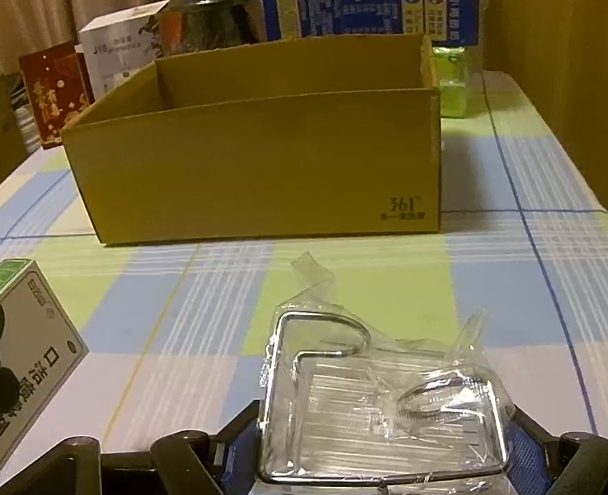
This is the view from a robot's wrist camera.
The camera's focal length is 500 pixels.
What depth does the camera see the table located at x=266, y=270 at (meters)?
The depth is 0.418 meters.
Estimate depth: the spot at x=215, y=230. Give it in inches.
That's 18.0 inches.
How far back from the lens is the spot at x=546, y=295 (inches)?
Roughly 13.4 inches from the viewpoint.
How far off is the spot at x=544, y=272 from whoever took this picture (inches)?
The spot at x=544, y=272 sits about 14.3 inches away.
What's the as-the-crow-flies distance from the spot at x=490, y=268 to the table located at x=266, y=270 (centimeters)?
Roughly 18.1 centimeters.
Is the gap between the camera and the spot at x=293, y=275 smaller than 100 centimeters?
yes
